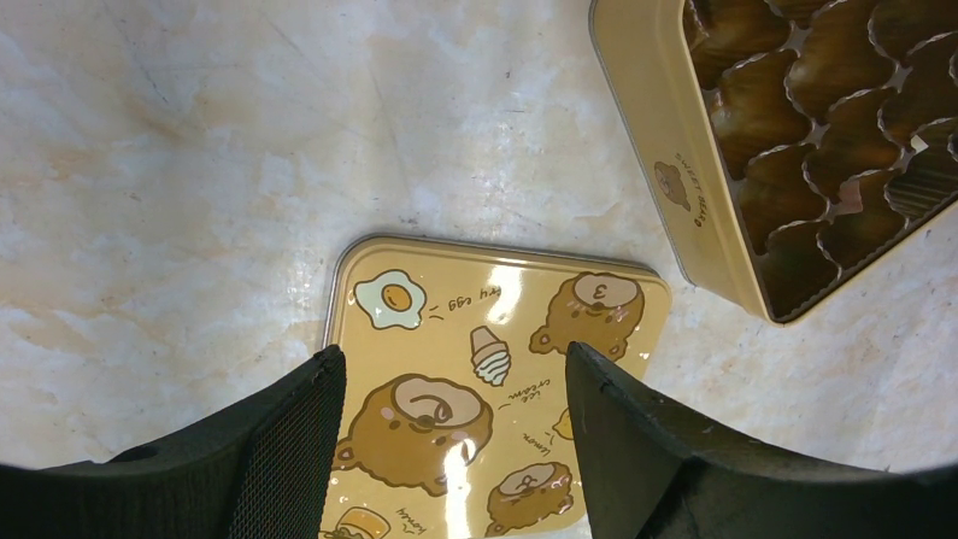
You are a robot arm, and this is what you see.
Query: What's the distance from my viewpoint to the lid at column 456, row 322? Report lengths in cm.
Result: The lid at column 456, row 322 appears at a camera distance of 25.4 centimetres.
